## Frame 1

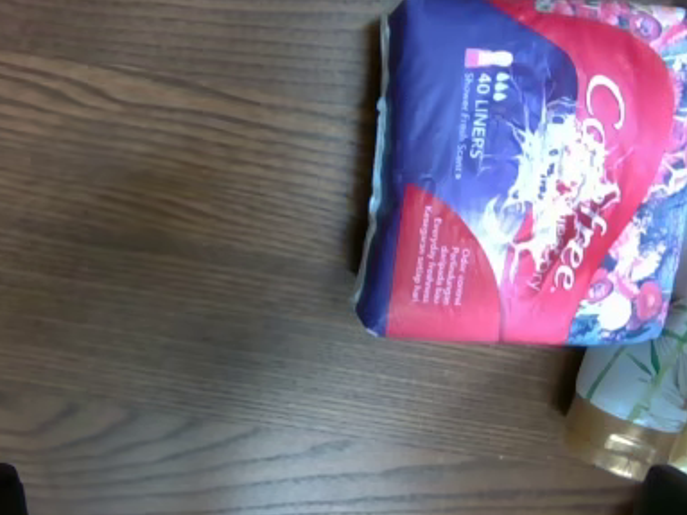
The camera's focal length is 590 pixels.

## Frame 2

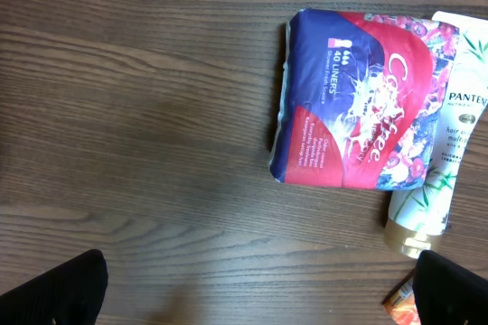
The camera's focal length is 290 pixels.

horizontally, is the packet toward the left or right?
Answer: Right.
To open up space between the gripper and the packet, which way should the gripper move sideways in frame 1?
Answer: Left.
